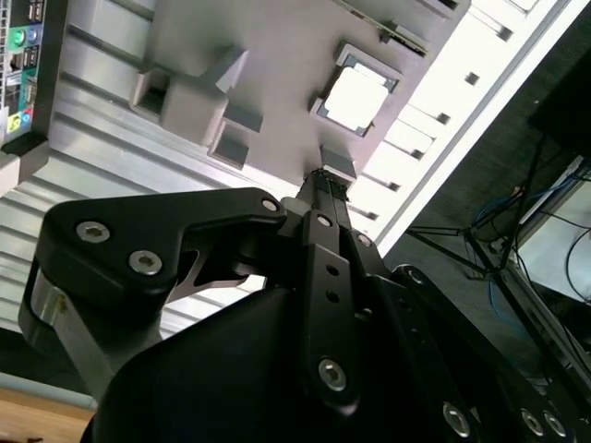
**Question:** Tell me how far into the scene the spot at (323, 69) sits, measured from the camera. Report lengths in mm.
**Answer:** 307 millimeters

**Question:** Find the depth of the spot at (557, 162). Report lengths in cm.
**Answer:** 122.0 centimeters

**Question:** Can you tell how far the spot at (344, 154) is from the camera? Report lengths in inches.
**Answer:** 13.7 inches

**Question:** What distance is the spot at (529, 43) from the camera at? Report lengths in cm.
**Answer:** 30.1 centimeters

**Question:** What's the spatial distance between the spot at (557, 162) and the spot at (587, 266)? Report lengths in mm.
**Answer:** 418 millimeters

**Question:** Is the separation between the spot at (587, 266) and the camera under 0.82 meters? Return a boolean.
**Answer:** False

